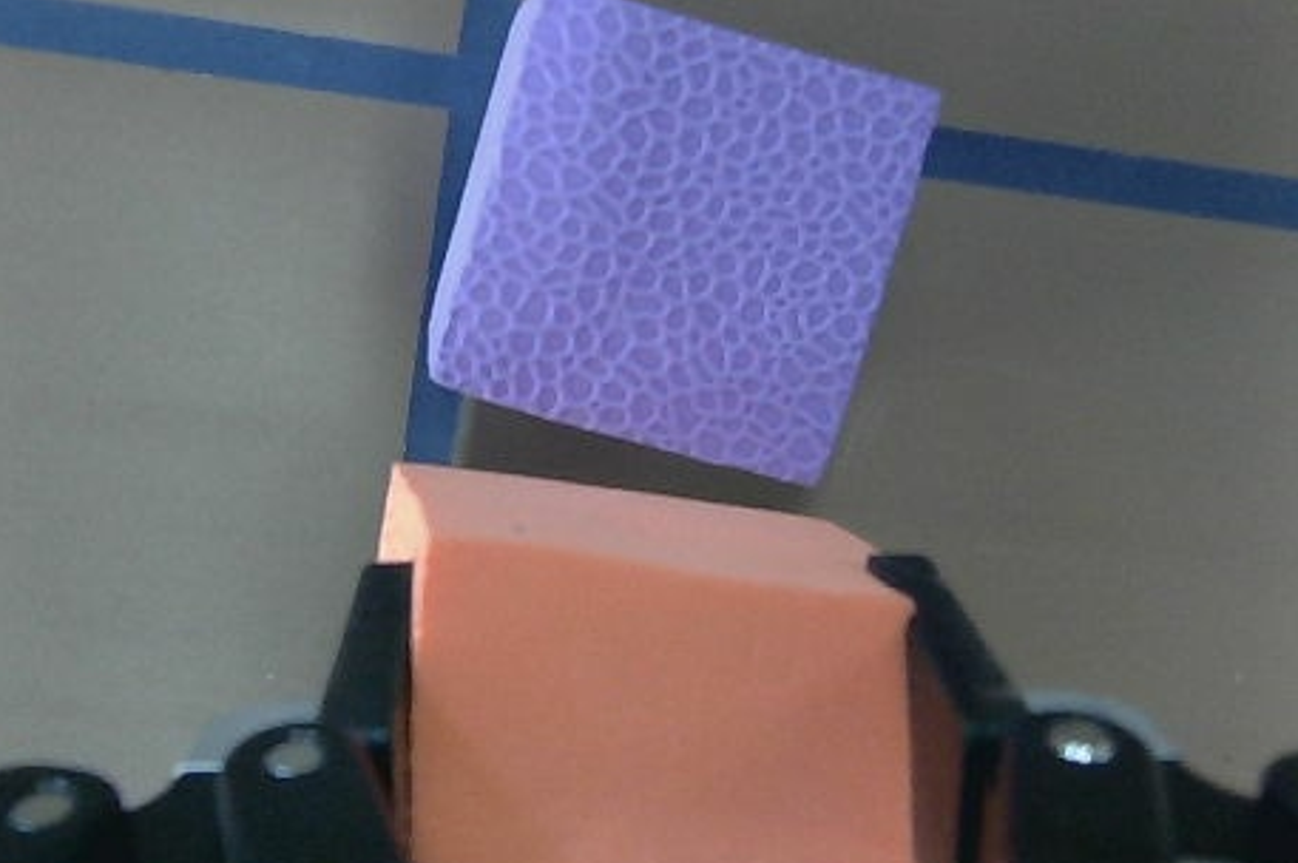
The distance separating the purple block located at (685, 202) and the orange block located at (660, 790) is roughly 3 inches.
